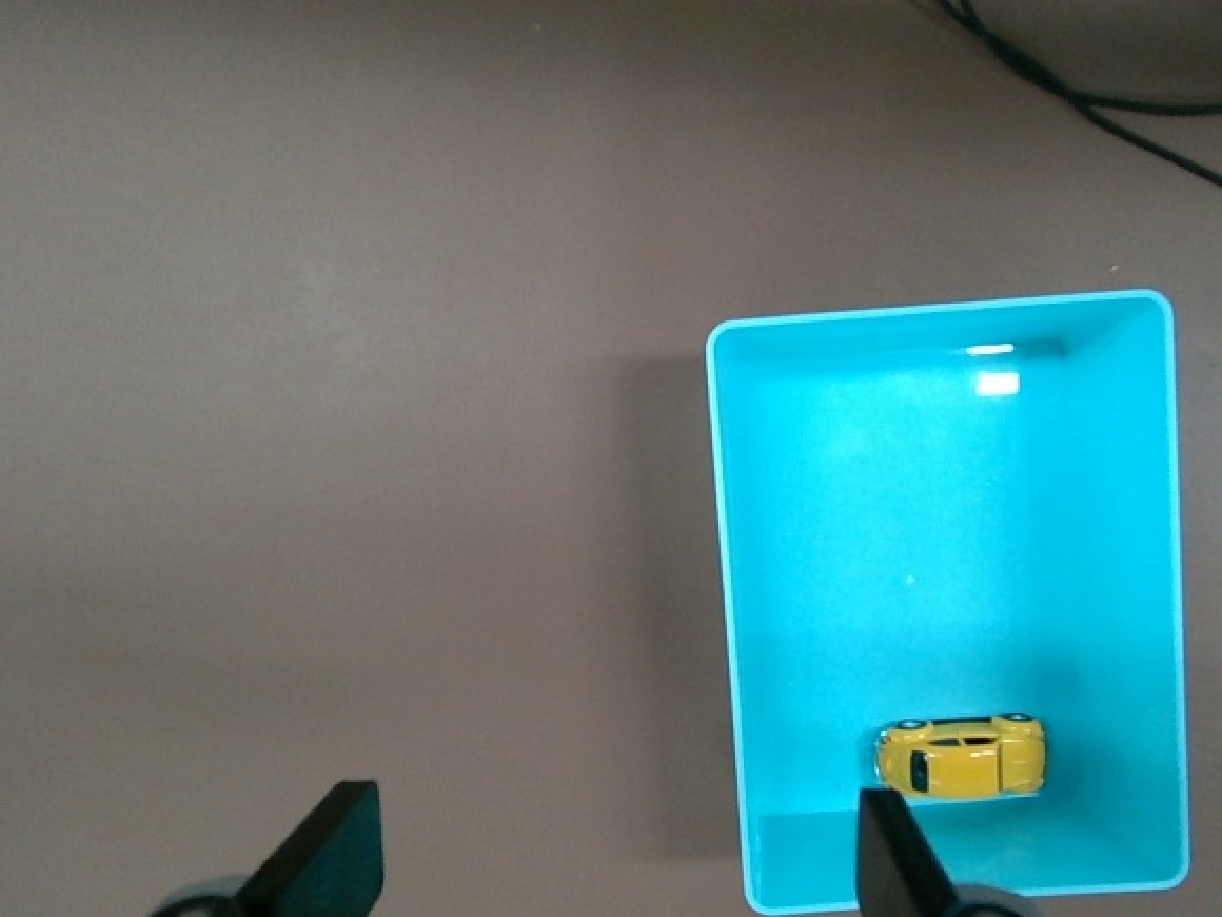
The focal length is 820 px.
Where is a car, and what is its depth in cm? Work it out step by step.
Position in the image: (966, 757)
Edges: (875, 763), (1045, 752)
Size in the image = sqrt((1045 - 875)^2 + (763 - 752)^2) = 170 px
Real size: about 10.6 cm
Depth = focal length * real size / size in the image = 820 * 10.6 / 170 = 51.1 cm
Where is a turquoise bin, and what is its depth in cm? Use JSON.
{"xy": [949, 479], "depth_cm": 52.0}
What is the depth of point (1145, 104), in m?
0.502
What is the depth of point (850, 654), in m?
0.530
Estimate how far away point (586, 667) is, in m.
0.535
